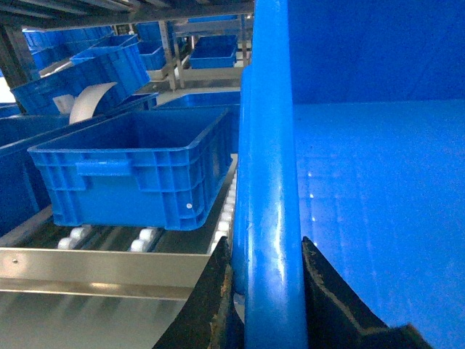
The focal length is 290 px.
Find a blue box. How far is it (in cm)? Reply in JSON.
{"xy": [134, 168], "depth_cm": 48.9}
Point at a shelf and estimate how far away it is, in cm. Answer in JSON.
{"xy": [145, 235], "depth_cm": 54.1}
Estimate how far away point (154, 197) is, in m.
0.517
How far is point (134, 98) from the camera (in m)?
1.293
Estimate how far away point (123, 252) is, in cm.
45.8
